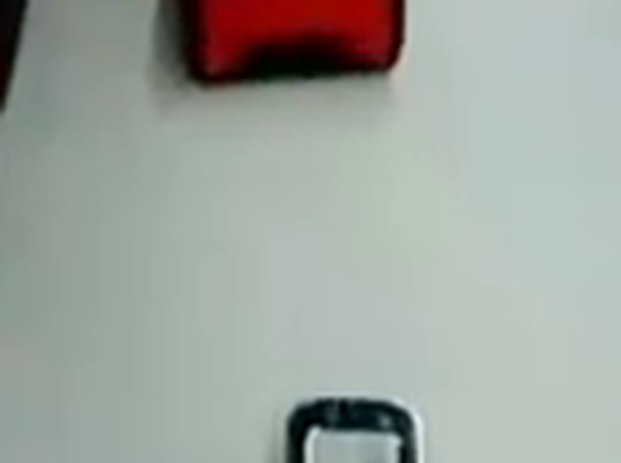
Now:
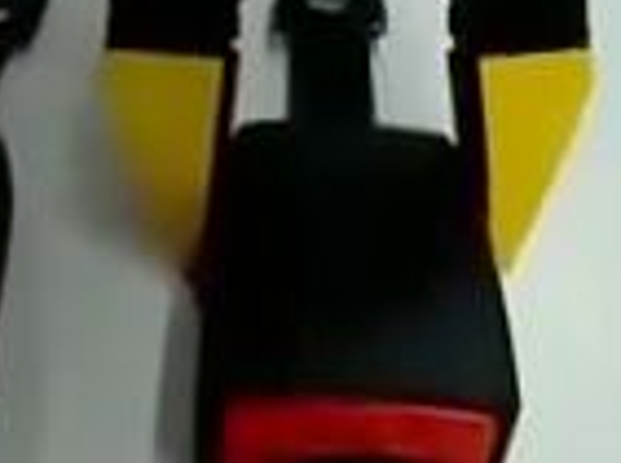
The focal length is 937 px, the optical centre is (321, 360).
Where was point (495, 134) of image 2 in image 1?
out of view
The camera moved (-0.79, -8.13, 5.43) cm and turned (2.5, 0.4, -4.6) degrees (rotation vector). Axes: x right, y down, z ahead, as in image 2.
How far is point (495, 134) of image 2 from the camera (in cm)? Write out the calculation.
In image 1: out of view, so can't triangulate
Depth ≈ 17.2 cm
